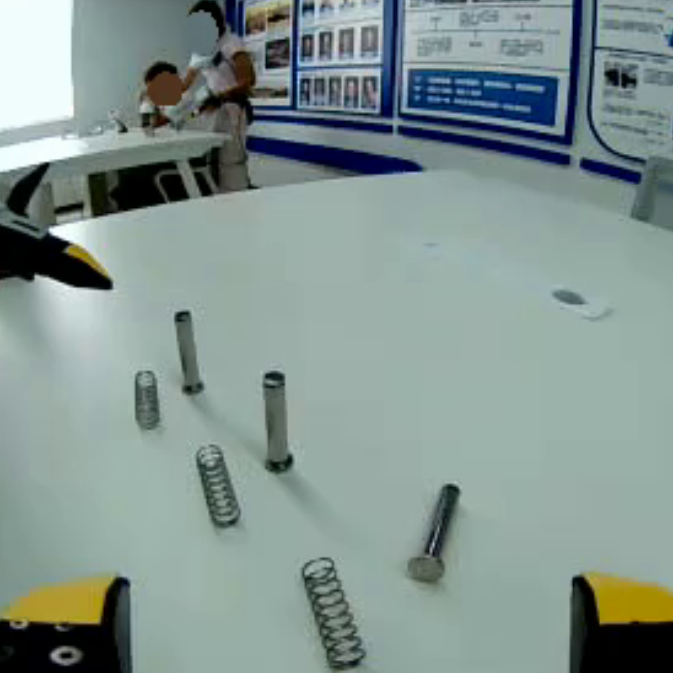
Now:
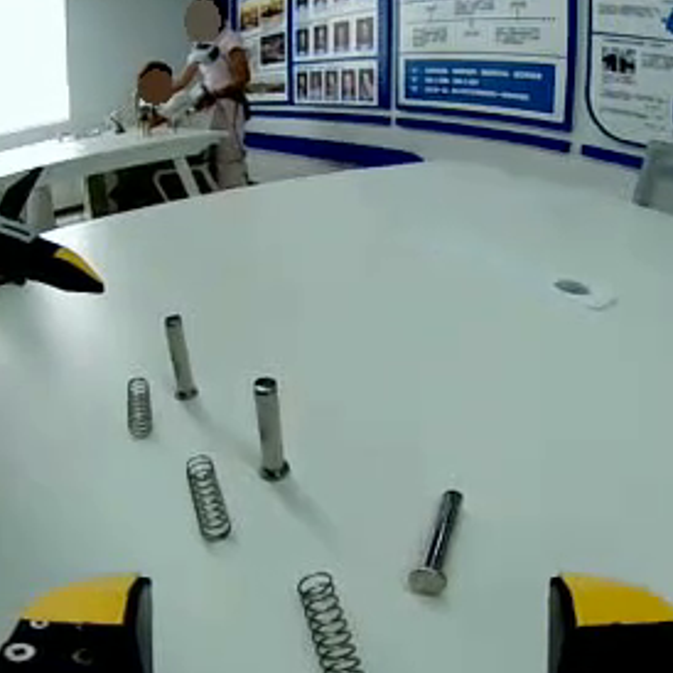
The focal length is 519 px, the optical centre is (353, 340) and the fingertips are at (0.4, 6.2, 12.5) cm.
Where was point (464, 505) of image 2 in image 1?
[461, 500]
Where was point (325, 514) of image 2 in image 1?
[328, 504]
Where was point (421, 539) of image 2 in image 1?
[420, 529]
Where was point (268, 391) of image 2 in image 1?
[277, 385]
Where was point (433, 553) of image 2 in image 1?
[431, 543]
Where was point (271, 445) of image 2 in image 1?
[277, 438]
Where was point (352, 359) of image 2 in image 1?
[354, 359]
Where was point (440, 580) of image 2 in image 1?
[438, 568]
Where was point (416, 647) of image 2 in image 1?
[416, 631]
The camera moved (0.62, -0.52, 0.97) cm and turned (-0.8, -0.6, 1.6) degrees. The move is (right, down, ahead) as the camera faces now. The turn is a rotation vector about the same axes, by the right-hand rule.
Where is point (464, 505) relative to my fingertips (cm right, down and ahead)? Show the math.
Same point in image 1: (461, 500)
Lens distortion: too large to triangulate
Estimated depth ≈ 25.4 cm
Right of the camera ≈ 5.7 cm
Down from the camera ≈ 8.5 cm
From the fingertips = (right, down, depth) - fingertips = (5.7, 8.5, 25.4) - (0.4, 6.2, 12.5) = (5.3, 2.3, 12.9) cm
Between the fingers? no
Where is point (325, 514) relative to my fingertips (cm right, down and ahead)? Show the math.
Same point in image 1: (328, 504)
Lens distortion: too large to triangulate
Estimated depth ≈ 25.0 cm
Right of the camera ≈ -1.4 cm
Down from the camera ≈ 8.7 cm
From the fingertips = (right, down, depth) - fingertips = (-1.4, 8.7, 25.0) - (0.4, 6.2, 12.5) = (-1.8, 2.5, 12.5) cm
Between the fingers? no
